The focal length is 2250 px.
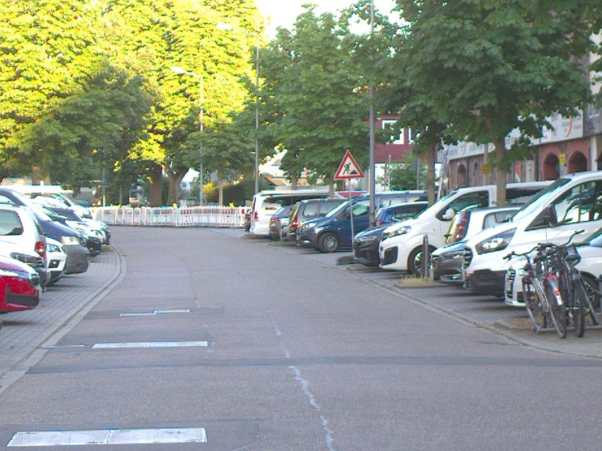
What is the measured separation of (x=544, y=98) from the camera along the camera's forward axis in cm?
4293

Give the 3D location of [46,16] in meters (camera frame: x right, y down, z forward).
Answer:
(-8.39, -6.85, 73.93)

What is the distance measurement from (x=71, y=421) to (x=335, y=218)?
5436 centimetres

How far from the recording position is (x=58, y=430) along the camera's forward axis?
50.4 ft

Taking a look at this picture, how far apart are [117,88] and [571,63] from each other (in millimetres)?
34230

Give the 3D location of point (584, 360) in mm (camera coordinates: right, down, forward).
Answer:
(2829, 1338, 22561)

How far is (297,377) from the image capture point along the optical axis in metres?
19.9

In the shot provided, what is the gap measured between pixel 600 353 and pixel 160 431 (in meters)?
9.46

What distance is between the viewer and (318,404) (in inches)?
673

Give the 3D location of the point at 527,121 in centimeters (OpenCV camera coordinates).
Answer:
(427, -196, 4267)

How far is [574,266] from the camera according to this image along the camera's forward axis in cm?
2621

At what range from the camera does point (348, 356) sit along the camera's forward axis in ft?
73.0

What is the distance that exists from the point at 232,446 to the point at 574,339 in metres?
12.1

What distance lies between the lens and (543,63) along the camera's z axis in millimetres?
42774

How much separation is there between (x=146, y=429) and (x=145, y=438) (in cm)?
54

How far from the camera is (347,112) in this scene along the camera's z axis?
261 feet

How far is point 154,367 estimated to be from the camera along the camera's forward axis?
69.3ft
